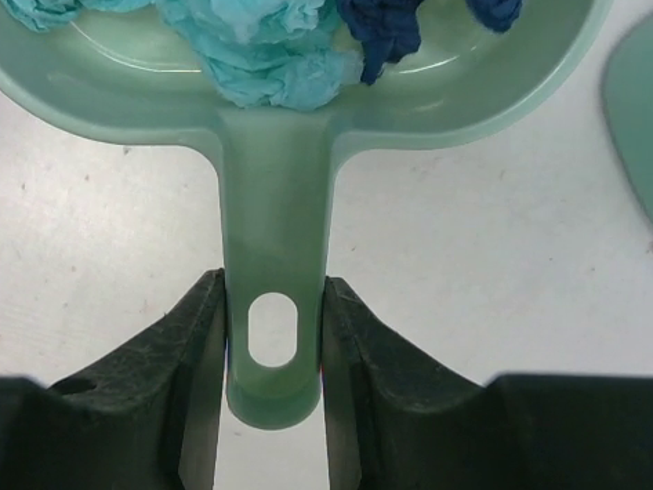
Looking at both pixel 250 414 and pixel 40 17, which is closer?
pixel 40 17

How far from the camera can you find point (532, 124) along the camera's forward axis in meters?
0.384

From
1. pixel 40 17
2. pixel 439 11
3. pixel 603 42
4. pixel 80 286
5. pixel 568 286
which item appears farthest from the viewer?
pixel 568 286

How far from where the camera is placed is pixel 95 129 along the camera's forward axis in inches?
4.43

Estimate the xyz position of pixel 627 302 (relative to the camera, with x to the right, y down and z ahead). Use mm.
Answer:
(238, 45, 449)

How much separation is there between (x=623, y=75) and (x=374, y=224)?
190 millimetres

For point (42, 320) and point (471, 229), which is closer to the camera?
point (42, 320)

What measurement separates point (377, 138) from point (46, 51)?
0.079 meters

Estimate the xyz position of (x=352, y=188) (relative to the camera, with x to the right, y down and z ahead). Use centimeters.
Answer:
(1.7, -3.9, 37.1)

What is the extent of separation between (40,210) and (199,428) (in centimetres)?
29.4

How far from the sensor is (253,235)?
12.7cm

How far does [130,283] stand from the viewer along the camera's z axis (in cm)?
35.8

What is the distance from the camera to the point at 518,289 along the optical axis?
0.424 metres

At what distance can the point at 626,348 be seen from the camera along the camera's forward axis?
0.463m

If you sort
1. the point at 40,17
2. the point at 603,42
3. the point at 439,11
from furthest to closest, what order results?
the point at 603,42
the point at 439,11
the point at 40,17

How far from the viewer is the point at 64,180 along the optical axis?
32.8cm

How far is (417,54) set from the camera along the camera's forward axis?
137 millimetres

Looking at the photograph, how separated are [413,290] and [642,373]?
22.4 cm

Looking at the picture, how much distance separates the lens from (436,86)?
135 mm

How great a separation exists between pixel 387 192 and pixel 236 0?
28.2 centimetres

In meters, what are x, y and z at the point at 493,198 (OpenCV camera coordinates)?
(0.118, -0.034, 0.395)

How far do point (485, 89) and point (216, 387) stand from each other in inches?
3.55

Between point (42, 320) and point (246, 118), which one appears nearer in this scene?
point (246, 118)
